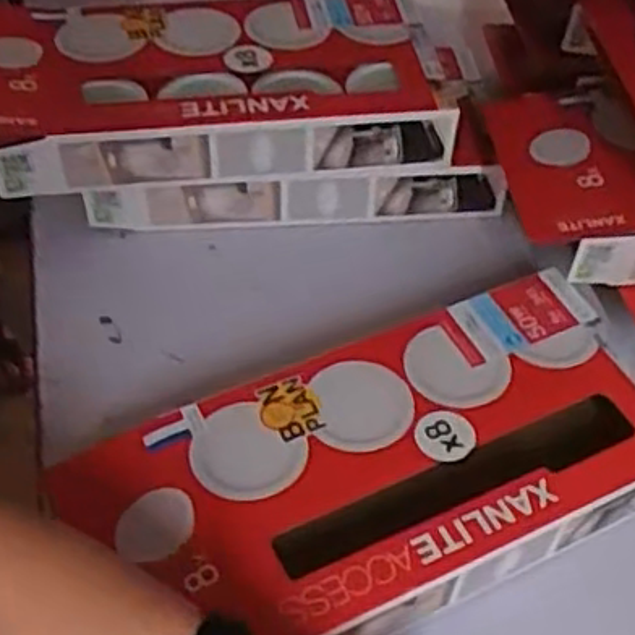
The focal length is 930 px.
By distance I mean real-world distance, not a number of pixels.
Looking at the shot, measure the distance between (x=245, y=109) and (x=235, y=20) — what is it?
5.32 inches

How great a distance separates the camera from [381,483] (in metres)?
0.583

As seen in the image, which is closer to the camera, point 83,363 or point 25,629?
point 25,629

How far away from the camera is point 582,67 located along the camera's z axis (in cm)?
79.4

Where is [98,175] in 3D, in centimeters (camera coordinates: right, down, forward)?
(-17.3, -11.2, 75.3)

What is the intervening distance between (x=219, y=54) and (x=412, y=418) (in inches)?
14.64

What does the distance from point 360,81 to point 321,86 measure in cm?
3.4

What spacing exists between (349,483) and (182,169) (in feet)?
1.019

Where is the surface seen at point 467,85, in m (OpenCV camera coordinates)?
(0.143, -0.221, 0.882)

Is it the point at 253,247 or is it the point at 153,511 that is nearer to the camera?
the point at 153,511

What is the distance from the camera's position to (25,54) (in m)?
0.794

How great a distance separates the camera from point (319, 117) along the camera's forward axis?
744 mm

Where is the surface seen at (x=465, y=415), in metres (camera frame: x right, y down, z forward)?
(0.100, 0.066, 0.621)

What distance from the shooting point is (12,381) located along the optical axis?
1718mm

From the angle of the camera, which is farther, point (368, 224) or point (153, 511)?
point (368, 224)

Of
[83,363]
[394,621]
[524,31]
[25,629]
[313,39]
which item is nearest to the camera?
[25,629]

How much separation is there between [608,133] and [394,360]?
26.2 cm

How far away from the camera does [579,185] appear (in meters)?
0.705

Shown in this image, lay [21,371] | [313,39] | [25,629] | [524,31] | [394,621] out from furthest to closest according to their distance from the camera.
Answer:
[21,371], [524,31], [313,39], [394,621], [25,629]

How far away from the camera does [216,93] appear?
770 millimetres

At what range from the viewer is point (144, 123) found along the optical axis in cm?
73.3

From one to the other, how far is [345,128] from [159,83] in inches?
6.26

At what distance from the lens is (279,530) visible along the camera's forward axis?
557mm
